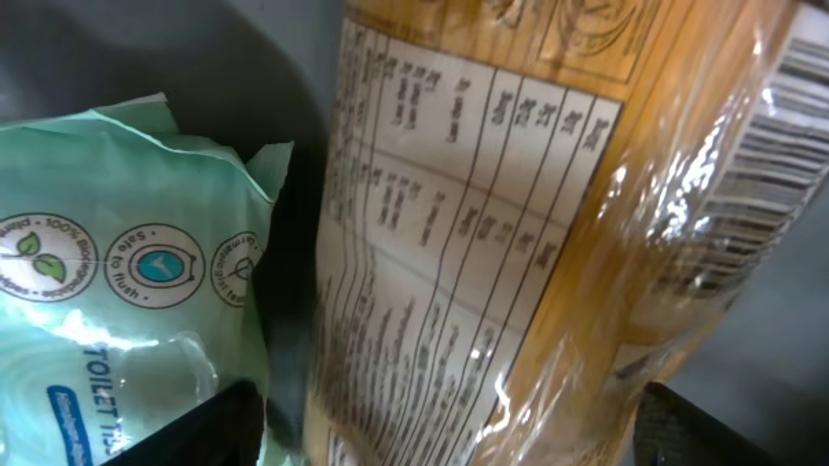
As viewed by the camera, the gripper fingers sit, relative to the wrapper at <587, 150>, on the left.
In the image, the wrapper at <587, 150> is, relative to the mint-green packet at <135, 205>, on the right.
